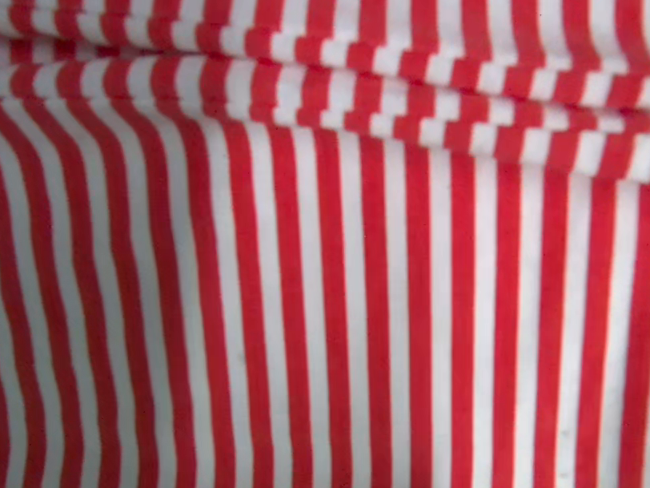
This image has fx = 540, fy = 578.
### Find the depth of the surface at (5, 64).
4.9 inches.

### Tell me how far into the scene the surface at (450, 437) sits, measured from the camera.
4.6 inches.

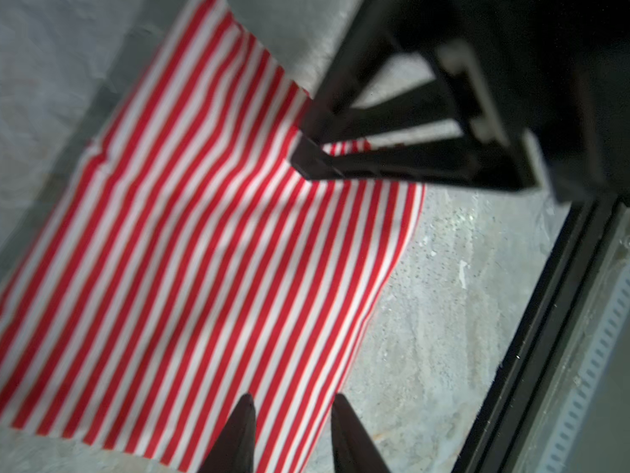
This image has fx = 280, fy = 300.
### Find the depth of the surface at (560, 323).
11.2 inches.

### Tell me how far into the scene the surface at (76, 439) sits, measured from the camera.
5.5 inches.

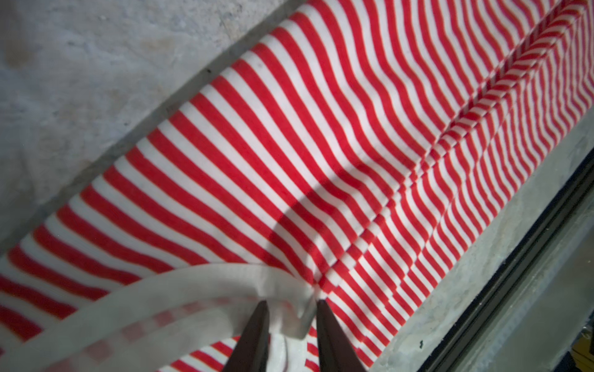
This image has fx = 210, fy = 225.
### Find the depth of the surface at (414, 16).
3.7 inches.

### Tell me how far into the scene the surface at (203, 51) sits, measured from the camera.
3.0 inches.

